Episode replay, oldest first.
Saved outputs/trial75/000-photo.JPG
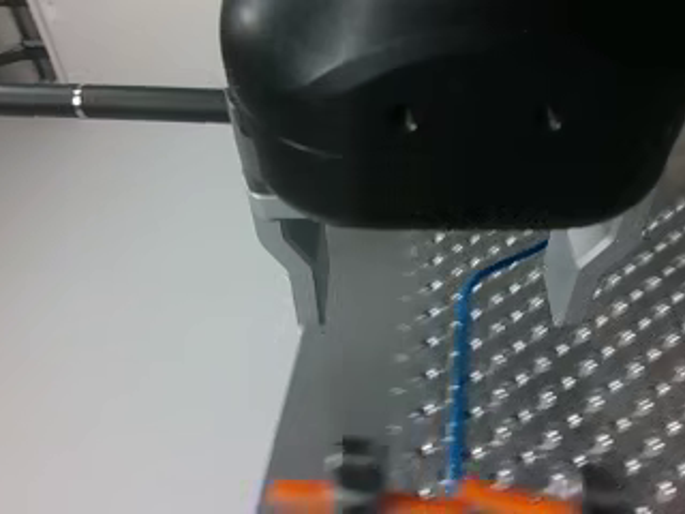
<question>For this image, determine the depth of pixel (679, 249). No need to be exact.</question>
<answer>Approx. 34 cm.</answer>
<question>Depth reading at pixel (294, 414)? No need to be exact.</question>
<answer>Approx. 28 cm.</answer>
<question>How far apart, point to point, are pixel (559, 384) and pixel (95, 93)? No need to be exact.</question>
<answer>Approx. 46 cm.</answer>
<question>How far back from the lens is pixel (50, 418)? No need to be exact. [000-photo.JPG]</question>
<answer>Approx. 31 cm.</answer>
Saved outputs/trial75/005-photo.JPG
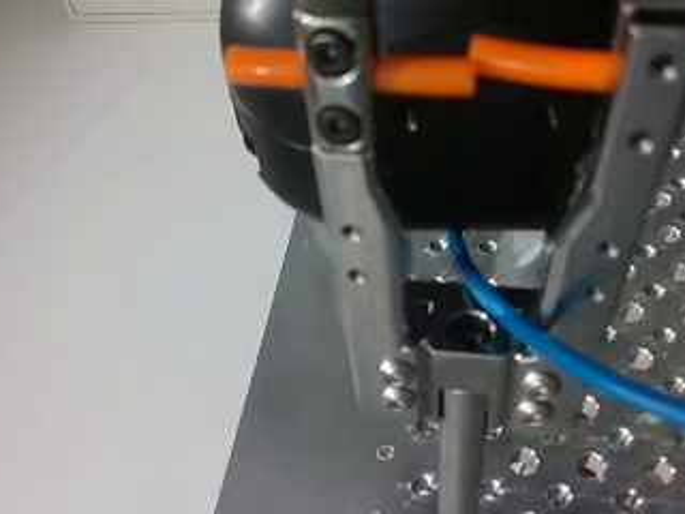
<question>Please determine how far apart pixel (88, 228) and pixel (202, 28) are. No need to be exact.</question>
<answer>Approx. 17 cm.</answer>
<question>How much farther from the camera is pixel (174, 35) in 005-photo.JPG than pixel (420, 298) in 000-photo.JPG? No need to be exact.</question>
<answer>7 cm.</answer>
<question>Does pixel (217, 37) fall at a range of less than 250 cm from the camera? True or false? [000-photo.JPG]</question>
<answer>True.</answer>
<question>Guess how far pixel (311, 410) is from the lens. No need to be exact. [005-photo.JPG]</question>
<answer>Approx. 22 cm.</answer>
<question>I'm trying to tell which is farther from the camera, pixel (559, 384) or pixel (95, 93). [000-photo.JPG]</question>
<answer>Pixel (95, 93).</answer>
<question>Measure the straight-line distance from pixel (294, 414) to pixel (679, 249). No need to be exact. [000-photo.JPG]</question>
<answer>Approx. 22 cm.</answer>
